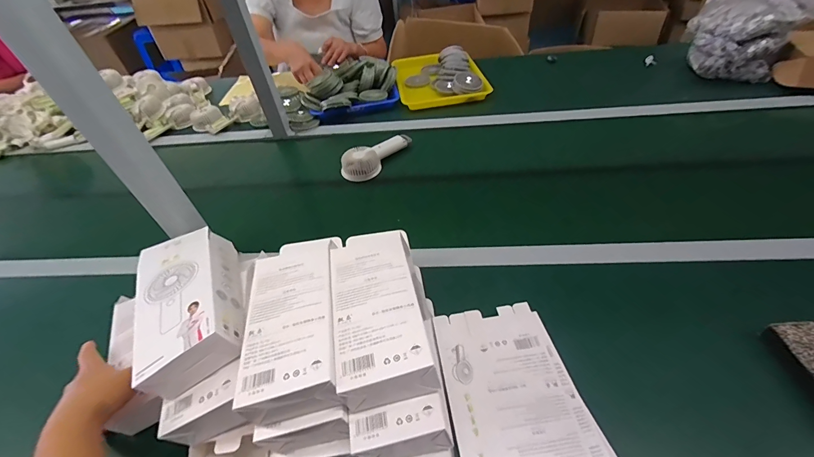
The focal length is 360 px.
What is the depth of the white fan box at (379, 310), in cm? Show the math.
Opposite edges: (362, 235), (391, 402)
Real size ~ 19.6 cm
Size in the image = sqrt((391 - 362)**2 + (402 - 235)**2) = 169 px
Depth = focal length * real size / size in the image = 360 * 19.6 / 169 = 41.8 cm
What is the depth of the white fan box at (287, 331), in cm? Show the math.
Opposite edges: (285, 245), (286, 419)
Real size ~ 20.5 cm
Size in the image = sqrt((286 - 285)**2 + (419 - 245)**2) = 174 px
Depth = focal length * real size / size in the image = 360 * 20.5 / 174 = 42.4 cm
